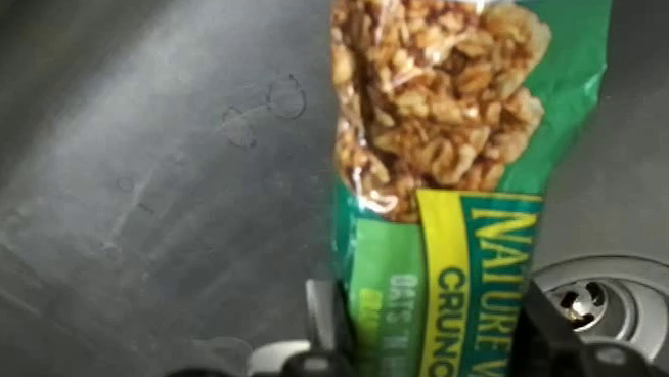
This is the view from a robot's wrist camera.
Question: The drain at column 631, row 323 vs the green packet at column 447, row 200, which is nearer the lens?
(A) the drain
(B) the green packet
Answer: B

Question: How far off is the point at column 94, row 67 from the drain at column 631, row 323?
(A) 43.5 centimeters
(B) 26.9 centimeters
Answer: B

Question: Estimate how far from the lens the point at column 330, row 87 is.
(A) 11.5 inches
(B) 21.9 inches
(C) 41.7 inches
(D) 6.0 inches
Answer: A

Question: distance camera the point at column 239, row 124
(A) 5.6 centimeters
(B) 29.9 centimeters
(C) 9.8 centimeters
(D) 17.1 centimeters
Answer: B

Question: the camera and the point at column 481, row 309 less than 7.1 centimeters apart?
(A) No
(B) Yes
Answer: A

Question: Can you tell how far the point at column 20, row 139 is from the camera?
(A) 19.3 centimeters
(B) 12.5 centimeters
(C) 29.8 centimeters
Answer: C

